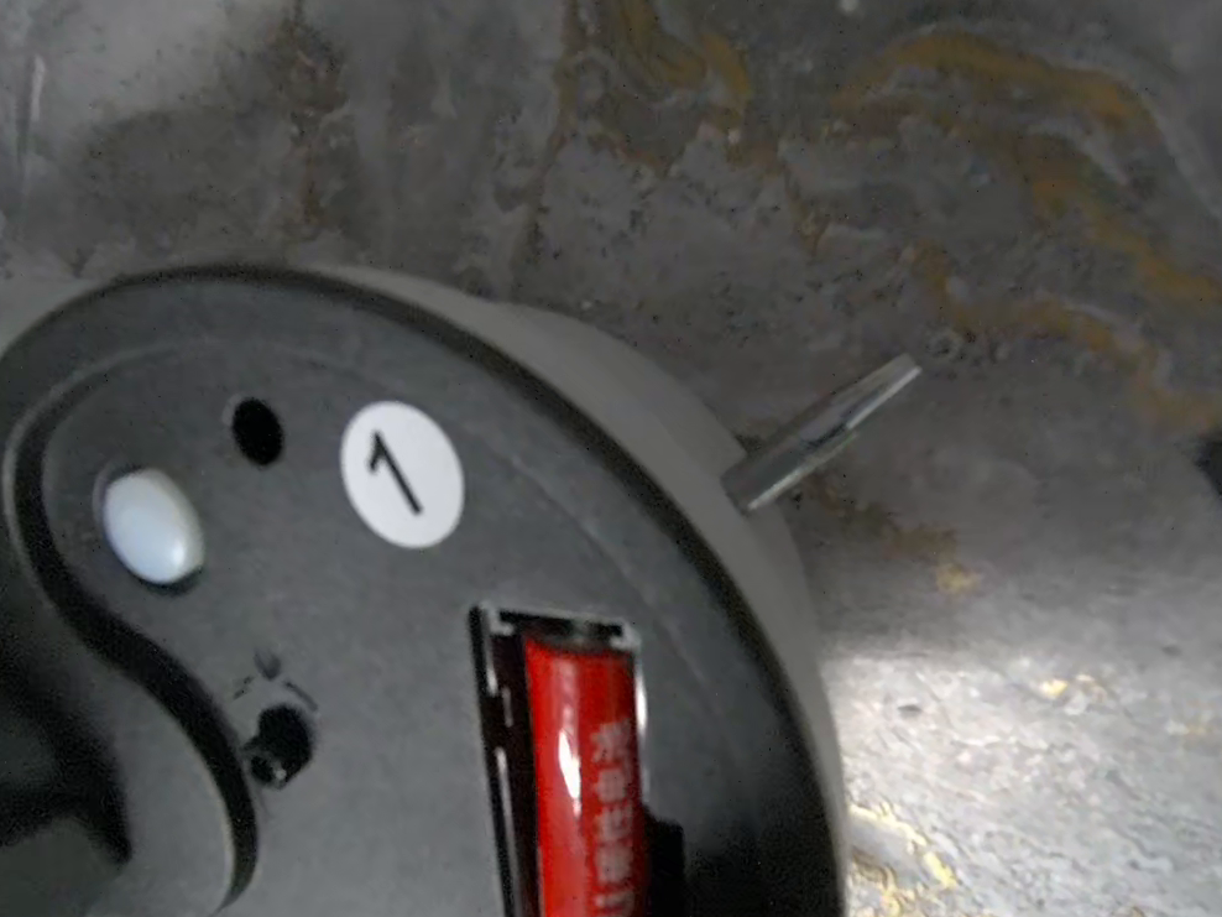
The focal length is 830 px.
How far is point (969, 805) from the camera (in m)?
0.125
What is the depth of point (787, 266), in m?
0.108
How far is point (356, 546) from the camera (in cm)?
8.2
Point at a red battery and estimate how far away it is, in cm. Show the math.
Location: (580, 673)
Opposite edges: (535, 819), (643, 811)
Span in pixels = √((643 − 535)² + (819 − 811)²) = 108 px
Physical span ≈ 1.1 cm
Depth = focal length × physical span ÷ span in pixels = 830 × 1.1 ÷ 108 = 8.5 cm
